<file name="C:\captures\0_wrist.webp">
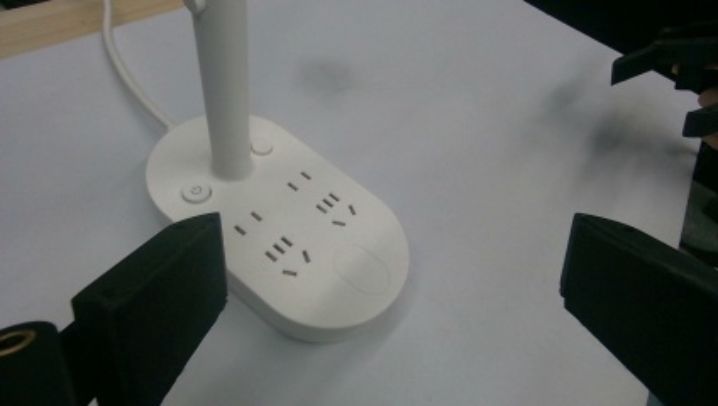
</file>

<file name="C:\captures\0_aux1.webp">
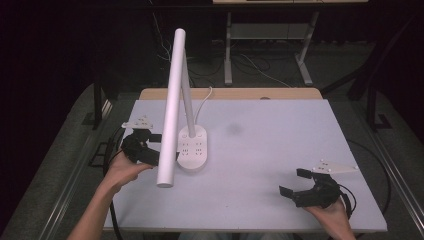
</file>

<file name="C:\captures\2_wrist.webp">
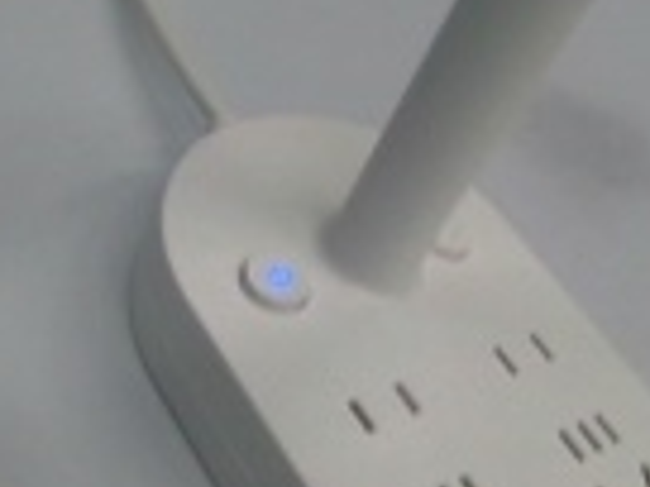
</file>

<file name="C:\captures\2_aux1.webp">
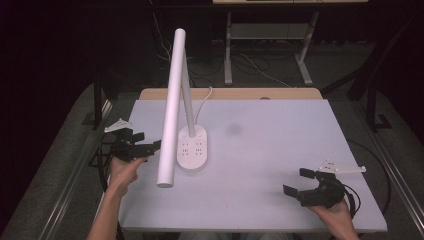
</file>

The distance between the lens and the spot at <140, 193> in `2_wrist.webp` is 277 mm.
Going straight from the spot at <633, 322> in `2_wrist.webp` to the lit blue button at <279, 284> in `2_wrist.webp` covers 138 mm.
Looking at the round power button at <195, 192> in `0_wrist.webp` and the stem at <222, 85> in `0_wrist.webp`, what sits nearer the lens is the stem.
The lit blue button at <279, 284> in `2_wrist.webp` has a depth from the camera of 226 mm.
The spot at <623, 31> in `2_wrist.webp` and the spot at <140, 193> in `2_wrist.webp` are 254 mm apart.
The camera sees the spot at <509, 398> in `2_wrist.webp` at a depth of 231 mm.
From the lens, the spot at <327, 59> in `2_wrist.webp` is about 351 mm away.
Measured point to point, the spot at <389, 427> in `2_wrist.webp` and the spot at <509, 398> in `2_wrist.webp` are 33 mm apart.
